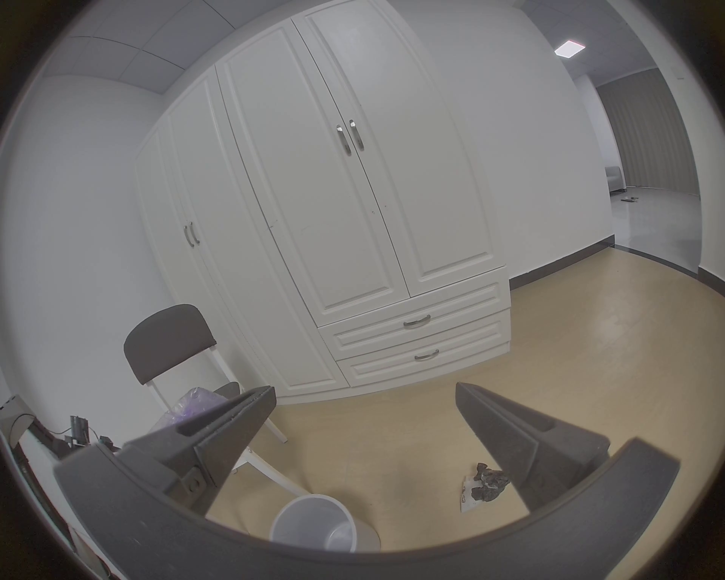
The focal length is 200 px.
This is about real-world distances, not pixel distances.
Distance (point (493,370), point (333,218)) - 0.923 meters
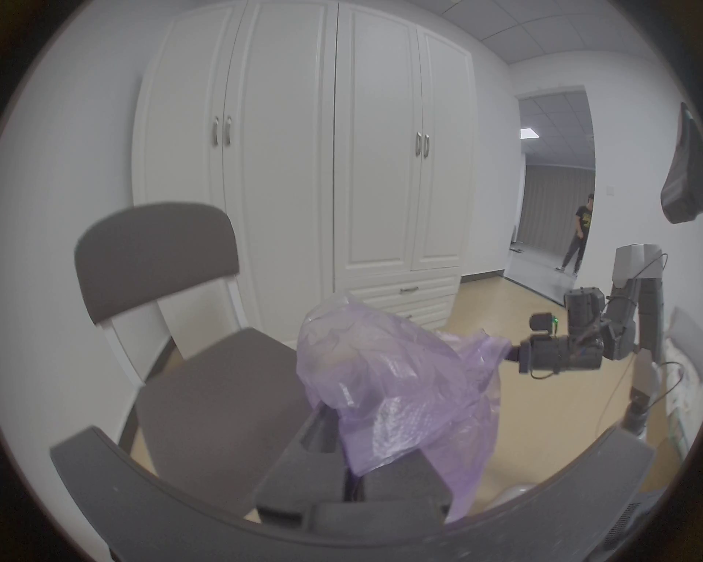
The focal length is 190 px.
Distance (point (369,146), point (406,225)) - 0.379 meters
